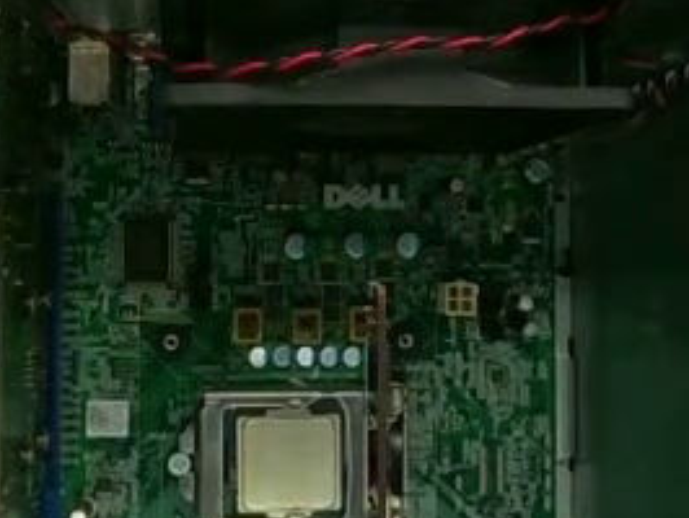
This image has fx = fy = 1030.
- the point at 441,16 camera range: 186 mm
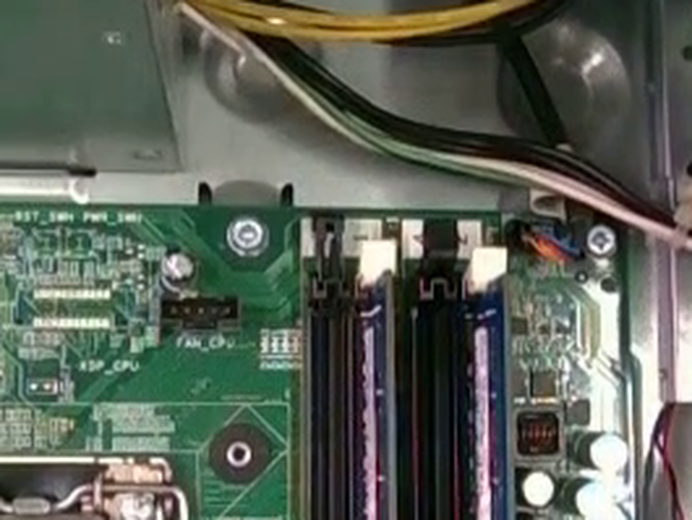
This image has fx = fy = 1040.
- the point at 426,335 camera range: 202 mm
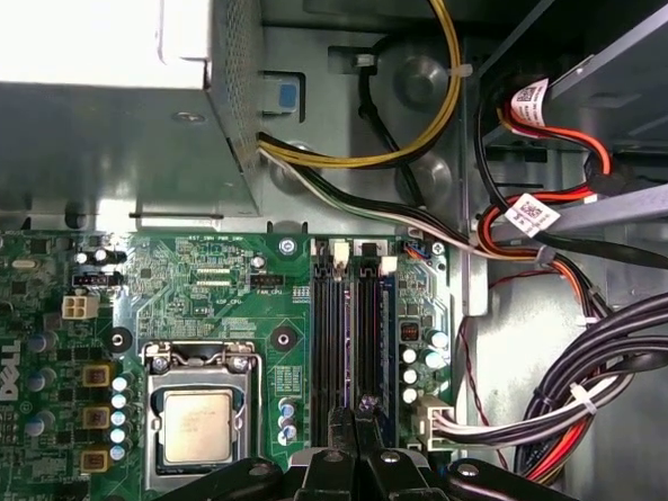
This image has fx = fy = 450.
- the silver processor @ 197,425 camera range: 196 mm
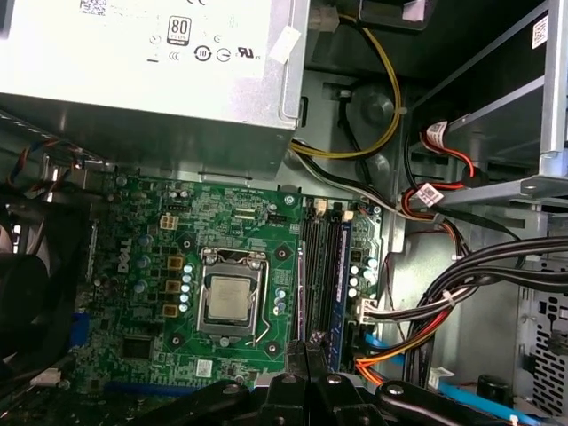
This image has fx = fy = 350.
- the slot bank @ 321,267 camera range: 277 mm
